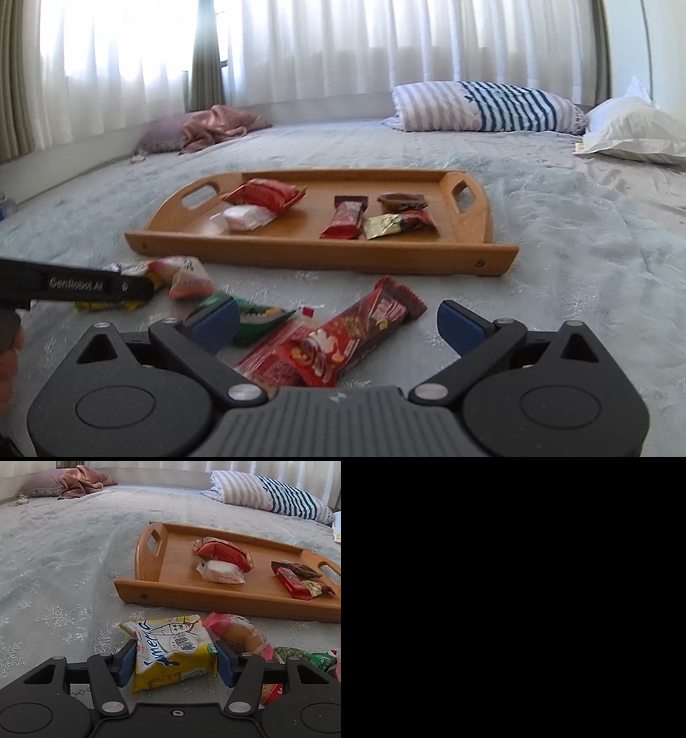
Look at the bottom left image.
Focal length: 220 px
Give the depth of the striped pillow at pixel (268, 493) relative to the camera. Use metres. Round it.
1.08 metres
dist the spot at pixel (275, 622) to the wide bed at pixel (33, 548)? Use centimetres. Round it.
39 centimetres
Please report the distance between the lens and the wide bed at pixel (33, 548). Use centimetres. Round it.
32 centimetres
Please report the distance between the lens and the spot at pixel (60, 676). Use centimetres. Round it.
8 centimetres
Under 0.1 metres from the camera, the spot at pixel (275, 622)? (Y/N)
N
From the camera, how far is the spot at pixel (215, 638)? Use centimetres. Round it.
16 centimetres
